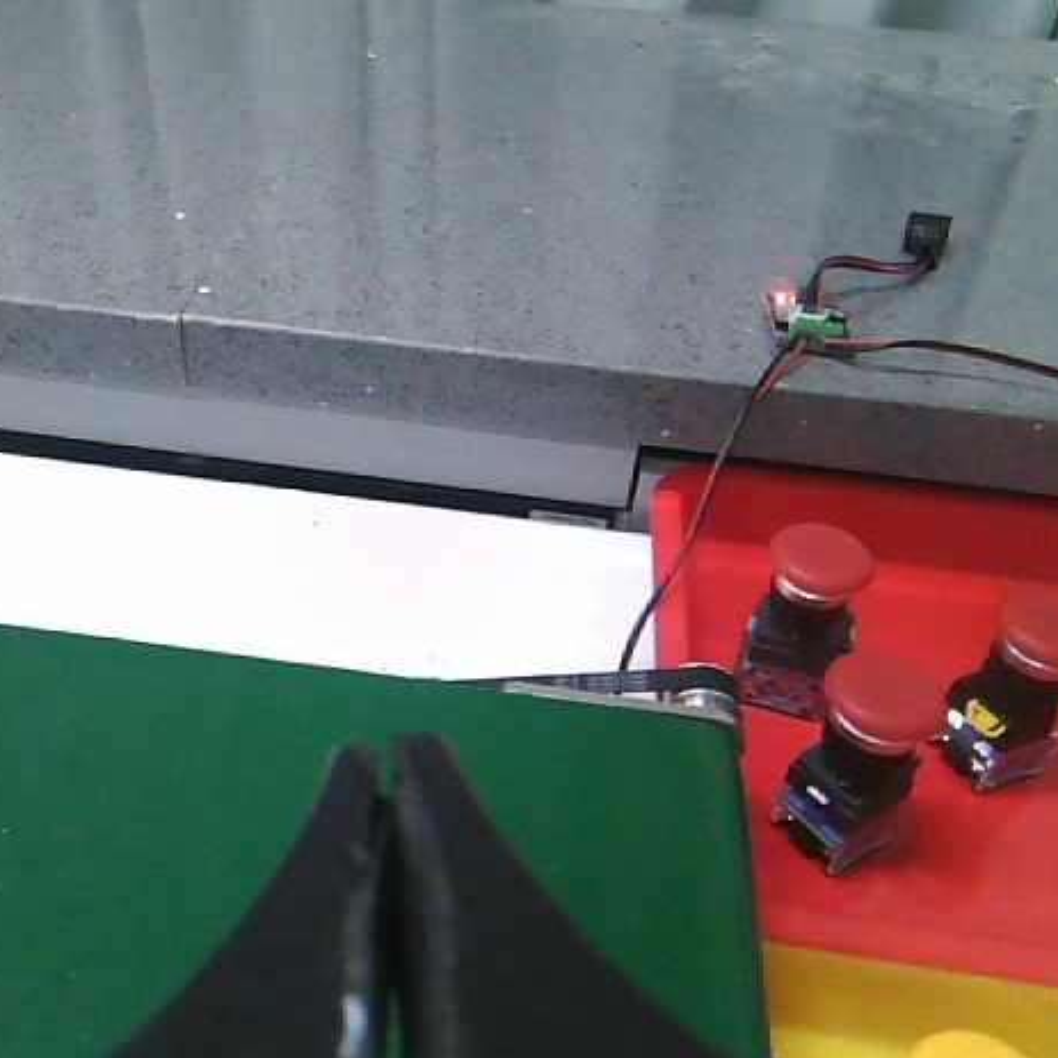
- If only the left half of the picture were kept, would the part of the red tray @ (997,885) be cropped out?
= yes
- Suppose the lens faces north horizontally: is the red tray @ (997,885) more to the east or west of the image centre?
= east
